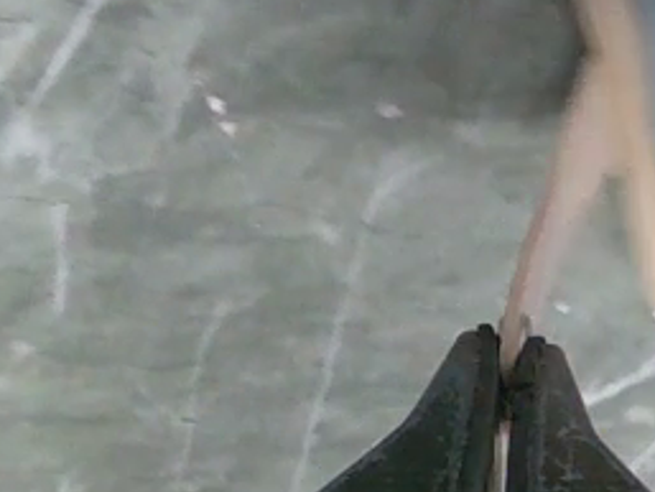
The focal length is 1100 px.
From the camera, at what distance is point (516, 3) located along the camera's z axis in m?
0.17

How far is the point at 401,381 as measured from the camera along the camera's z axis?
0.21 metres

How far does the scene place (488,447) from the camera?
0.10 m

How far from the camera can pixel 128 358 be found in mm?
196

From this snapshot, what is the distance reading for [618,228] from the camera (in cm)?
20.3

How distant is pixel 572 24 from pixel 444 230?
4.3 centimetres

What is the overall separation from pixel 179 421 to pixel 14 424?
0.03 m

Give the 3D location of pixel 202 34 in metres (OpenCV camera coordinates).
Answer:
(-0.017, -0.030, 0.164)

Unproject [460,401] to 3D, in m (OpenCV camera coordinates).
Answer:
(0.014, 0.016, 0.115)

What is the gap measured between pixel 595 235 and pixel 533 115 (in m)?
0.03

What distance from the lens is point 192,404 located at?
0.20m

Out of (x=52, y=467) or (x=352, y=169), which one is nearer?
(x=352, y=169)

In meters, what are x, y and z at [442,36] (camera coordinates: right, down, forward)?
(0.018, -0.033, 0.171)

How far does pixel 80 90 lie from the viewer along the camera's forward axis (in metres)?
0.17

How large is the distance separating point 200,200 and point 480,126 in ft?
0.15

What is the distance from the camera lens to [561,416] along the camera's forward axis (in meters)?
0.11

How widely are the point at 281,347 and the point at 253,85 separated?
0.05 m

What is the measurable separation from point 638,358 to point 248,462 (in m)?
0.08

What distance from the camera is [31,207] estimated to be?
0.17m
